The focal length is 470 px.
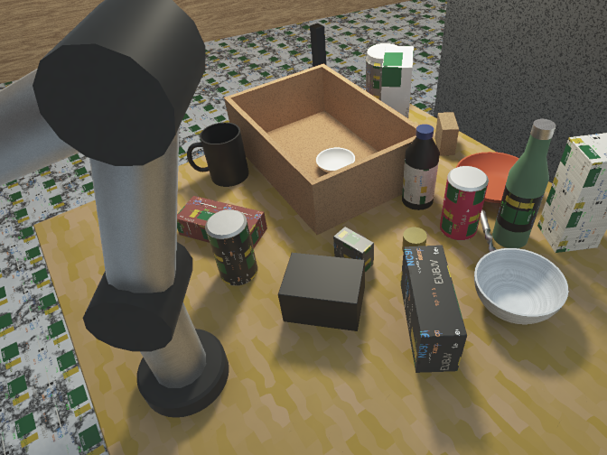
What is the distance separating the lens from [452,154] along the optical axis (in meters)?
1.01

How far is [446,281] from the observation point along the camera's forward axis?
657 mm

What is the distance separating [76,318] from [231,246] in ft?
0.97

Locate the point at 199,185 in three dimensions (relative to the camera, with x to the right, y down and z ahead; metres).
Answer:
(-0.224, -0.090, 1.016)

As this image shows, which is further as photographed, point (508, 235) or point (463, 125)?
point (463, 125)

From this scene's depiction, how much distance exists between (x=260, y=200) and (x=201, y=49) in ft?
1.91

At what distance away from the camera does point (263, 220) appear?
2.868 ft

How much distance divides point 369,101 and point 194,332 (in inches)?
24.32

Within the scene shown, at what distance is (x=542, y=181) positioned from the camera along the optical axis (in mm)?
710

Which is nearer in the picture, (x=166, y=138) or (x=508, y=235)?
(x=166, y=138)

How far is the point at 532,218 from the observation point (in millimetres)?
764

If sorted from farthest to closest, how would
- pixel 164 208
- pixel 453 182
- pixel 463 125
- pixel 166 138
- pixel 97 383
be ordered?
pixel 463 125
pixel 453 182
pixel 97 383
pixel 164 208
pixel 166 138

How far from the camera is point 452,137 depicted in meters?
0.98

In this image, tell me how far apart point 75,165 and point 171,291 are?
7.021 feet

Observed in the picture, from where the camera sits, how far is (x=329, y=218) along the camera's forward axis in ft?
2.84

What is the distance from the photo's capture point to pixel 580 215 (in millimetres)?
734

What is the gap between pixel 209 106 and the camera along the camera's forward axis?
2707mm

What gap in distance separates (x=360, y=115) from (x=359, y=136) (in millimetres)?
61

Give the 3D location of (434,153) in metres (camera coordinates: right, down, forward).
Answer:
(0.230, -0.132, 0.822)

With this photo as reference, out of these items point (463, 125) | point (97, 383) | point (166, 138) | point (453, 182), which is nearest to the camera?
point (166, 138)

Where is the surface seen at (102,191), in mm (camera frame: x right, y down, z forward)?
(-172, -31, 405)

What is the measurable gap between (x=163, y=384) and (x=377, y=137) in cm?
66.3

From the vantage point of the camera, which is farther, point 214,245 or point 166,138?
point 214,245
